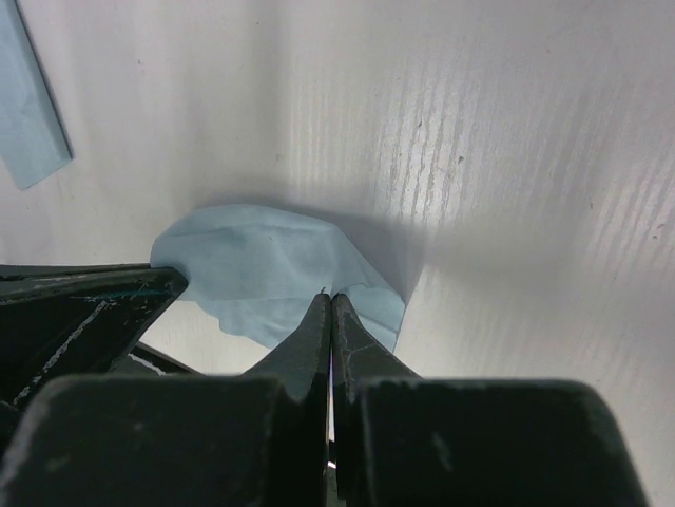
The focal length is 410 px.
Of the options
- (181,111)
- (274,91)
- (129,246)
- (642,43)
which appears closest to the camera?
(642,43)

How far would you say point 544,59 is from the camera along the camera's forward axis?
0.131m

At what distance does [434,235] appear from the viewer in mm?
166

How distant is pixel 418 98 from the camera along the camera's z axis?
0.507 feet

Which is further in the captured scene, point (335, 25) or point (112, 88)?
point (112, 88)

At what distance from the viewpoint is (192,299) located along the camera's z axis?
0.212 meters

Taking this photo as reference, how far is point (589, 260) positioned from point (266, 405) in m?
0.141

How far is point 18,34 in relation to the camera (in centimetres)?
27.3

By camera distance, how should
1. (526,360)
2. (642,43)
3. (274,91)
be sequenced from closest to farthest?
(642,43), (526,360), (274,91)

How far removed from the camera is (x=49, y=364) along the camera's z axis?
0.161 meters

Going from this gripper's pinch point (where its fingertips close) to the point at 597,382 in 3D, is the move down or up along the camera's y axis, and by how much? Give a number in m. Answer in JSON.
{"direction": "down", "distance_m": 0.030}

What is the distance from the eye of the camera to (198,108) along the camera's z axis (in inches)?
8.34

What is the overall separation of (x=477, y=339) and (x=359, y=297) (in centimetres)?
5.2

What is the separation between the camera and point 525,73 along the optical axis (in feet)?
0.441

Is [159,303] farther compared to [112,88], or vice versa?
[112,88]

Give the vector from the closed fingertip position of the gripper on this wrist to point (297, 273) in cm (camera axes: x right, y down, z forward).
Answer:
(-1.6, -0.9, 3.8)

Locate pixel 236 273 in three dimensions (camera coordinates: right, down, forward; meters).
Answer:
(-0.049, 0.009, 0.202)

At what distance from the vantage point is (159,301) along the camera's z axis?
192mm

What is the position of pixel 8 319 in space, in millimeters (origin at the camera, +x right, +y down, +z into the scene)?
(-119, 23, 148)

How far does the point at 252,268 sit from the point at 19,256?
0.997 feet

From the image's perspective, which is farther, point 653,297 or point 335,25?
point 335,25

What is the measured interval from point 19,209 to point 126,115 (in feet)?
0.600

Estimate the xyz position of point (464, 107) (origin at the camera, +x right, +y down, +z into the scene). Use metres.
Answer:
(0.046, -0.053, 0.147)

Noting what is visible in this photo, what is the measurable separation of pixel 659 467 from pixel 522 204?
0.107 m

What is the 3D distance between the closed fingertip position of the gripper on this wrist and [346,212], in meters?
0.050

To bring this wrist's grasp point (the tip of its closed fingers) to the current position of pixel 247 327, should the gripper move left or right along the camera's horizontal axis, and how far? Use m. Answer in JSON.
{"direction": "left", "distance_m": 0.047}

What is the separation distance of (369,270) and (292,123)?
0.075 meters
